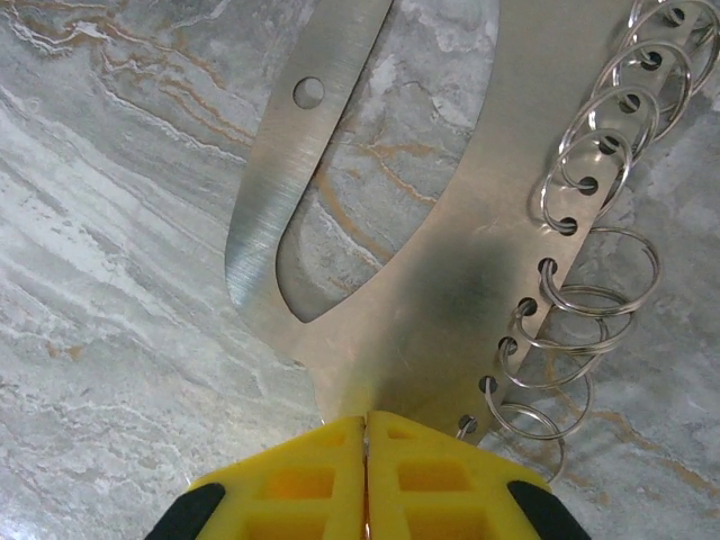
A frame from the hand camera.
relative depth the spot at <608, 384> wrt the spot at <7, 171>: -2.7 cm
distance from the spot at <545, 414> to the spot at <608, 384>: 1.6 cm
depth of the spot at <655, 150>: 9.8 cm
